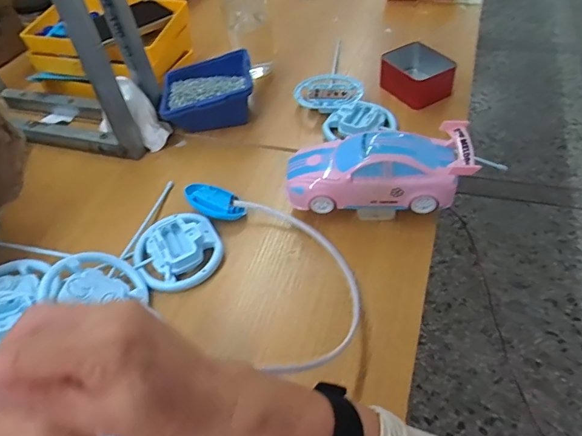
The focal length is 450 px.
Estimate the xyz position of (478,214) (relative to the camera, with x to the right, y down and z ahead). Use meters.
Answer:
(0.592, -0.010, 1.420)

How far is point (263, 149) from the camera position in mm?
650

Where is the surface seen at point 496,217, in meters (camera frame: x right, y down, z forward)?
(0.647, -0.001, 1.419)

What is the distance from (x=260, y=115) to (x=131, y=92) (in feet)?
0.634

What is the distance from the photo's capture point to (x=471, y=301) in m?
1.256

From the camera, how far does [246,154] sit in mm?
644

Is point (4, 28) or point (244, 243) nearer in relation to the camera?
point (244, 243)

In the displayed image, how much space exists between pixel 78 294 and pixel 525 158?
1.466 metres

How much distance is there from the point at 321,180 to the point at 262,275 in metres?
0.126

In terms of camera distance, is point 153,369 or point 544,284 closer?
point 153,369

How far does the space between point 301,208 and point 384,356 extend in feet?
0.624

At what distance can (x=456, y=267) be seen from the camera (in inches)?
51.34

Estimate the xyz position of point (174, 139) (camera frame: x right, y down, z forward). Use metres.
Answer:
(-0.177, -0.119, 0.680)

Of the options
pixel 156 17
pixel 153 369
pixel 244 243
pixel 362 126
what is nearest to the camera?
pixel 153 369

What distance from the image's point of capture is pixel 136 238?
54.4 cm

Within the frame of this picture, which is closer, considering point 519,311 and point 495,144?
point 519,311

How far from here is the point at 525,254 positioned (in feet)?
4.338

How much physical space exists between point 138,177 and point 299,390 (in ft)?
1.495

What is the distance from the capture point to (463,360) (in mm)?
1175

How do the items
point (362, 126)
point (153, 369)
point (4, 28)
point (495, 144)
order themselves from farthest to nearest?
point (495, 144) → point (4, 28) → point (362, 126) → point (153, 369)

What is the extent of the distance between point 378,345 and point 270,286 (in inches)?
5.30

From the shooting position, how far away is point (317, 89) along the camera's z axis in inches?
27.20

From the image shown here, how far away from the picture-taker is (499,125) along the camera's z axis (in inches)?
58.48
